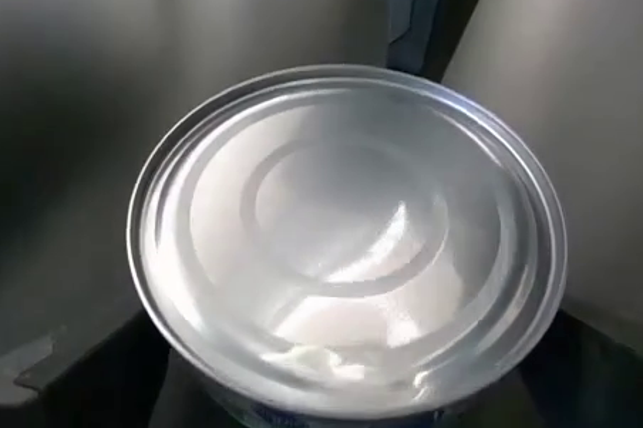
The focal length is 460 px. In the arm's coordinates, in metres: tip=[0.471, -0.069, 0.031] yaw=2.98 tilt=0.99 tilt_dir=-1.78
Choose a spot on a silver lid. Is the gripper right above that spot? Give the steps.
Silver lid: pixel (347, 228)
Spot straight below the gripper: (342, 296)
Gap right in the picture ≈ -0.002 m
Gap up in the picture ≈ 0.002 m
Picture right, in the arm's axes = (cos(yaw), sin(yaw)) = (cos(2.98), sin(2.98)) = (-0.987, 0.161)
Picture up, in the arm's axes = (-sin(yaw), cos(yaw)) = (-0.161, -0.987)
Move = gap right × picture right + gap up × picture up = -0.002 × (-0.987, 0.161) + 0.002 × (-0.161, -0.987) = (0.002, -0.002) m
New position = tip + move = (0.471, -0.069) + (0.002, -0.002) = (0.473, -0.071) m
Length of the move = √(0.002² + (-0.002)²) = 0.003 m
Lined up (within 0.02 m)? 0.003 < 0.02, so yes
